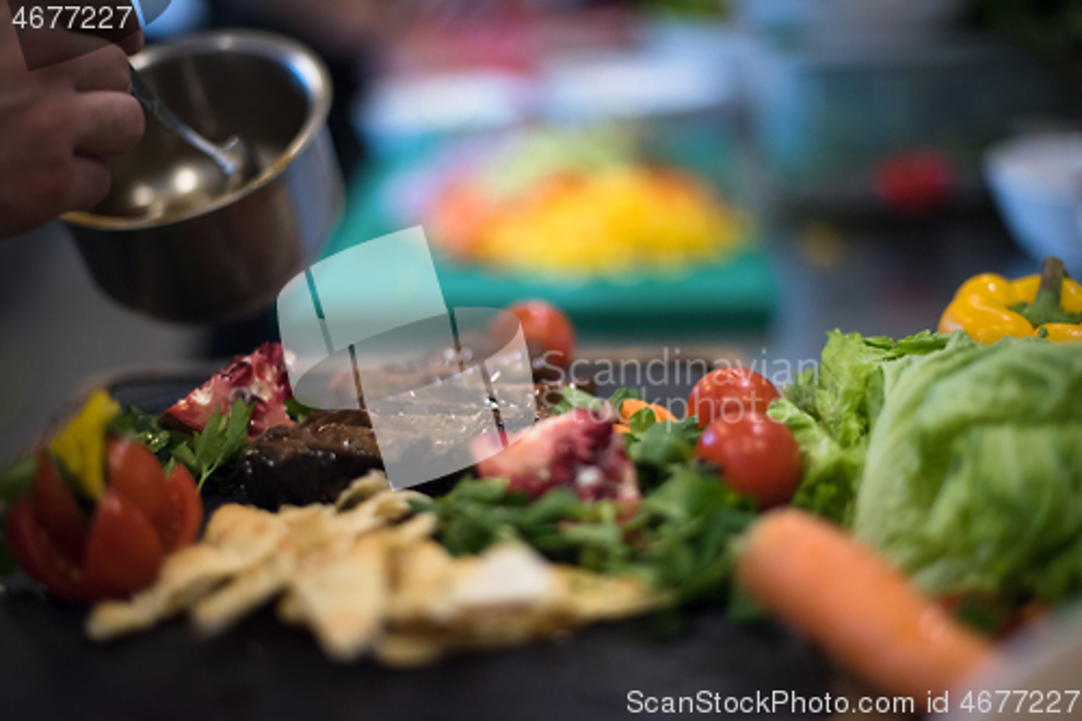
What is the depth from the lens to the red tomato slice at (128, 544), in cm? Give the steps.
Opposite edges: (112, 489), (112, 597)
True span across the view ~ 3.0 cm
Apparent span = 597 - 489 = 108 px
Focal length ~ 1910 px
Distance = focal length * true span / apparent span = 1910 * 3.0 / 108 = 53.1 cm
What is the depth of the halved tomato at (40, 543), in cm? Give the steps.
Opposite edges: (12, 506), (83, 600)
True span across the view ~ 3.3 cm
Apparent span = sqrt((83 - 12)**2 + (600 - 506)**2) = 118 px
Distance = focal length * true span / apparent span = 1910 * 3.3 / 118 = 53.4 cm
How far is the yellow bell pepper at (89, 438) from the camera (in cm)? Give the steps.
Opposite edges: (119, 405), (64, 466)
True span across the view ~ 2.3 cm
Apparent span = sqrt((119 - 64)**2 + (466 - 405)**2) = 82 px
Distance = focal length * true span / apparent span = 1910 * 2.3 / 82 = 53.6 cm
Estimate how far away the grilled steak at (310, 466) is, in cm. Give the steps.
Opposite edges: (242, 483), (375, 436)
True span across the view ~ 4.2 cm
Apparent span = sqrt((375 - 242)**2 + (483 - 436)**2) = 141 px
Distance = focal length * true span / apparent span = 1910 * 4.2 / 141 = 56.9 cm
